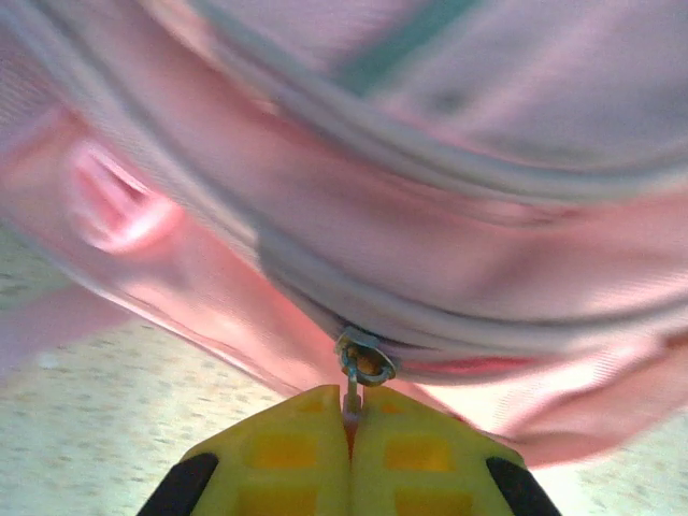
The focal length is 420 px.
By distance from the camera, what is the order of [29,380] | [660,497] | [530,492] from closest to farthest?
[530,492]
[29,380]
[660,497]

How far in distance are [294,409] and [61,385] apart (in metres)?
0.15

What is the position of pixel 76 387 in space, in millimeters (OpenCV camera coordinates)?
(-116, 57, 180)

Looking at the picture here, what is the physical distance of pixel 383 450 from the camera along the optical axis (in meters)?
0.07

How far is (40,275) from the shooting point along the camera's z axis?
0.587 ft

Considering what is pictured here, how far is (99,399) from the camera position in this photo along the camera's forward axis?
181 millimetres

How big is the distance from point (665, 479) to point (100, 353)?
0.30m

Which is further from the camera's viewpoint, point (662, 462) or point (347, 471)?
point (662, 462)

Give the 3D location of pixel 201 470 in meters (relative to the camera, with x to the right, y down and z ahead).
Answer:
(-0.020, 0.030, 0.059)

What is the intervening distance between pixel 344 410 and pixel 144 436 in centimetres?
14.6

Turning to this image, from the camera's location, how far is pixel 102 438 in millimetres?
181

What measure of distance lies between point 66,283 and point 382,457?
17.2 centimetres

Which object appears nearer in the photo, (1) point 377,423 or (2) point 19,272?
(1) point 377,423

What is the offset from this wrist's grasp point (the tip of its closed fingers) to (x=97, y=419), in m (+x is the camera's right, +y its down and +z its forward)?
(-0.109, 0.037, 0.088)

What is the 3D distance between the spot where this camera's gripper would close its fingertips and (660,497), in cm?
23.5

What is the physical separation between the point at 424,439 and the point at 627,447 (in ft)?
0.71

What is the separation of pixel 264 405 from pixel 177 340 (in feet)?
0.16

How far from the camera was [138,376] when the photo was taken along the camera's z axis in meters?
0.18

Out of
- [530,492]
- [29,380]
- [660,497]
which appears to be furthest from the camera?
[660,497]

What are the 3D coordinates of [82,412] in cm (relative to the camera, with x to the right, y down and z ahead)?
(-11.4, 6.7, 18.0)

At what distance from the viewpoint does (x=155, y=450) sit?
0.604 feet

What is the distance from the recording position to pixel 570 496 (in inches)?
8.50

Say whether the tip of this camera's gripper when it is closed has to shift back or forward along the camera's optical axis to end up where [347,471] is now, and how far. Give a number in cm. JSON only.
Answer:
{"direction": "back", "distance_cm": 3.3}

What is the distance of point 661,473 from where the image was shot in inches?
8.87

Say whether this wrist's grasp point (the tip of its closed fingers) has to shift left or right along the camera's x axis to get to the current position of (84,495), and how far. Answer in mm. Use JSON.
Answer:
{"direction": "left", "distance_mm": 113}

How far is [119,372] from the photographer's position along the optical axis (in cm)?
18.3

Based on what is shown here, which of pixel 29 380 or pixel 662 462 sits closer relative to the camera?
pixel 29 380
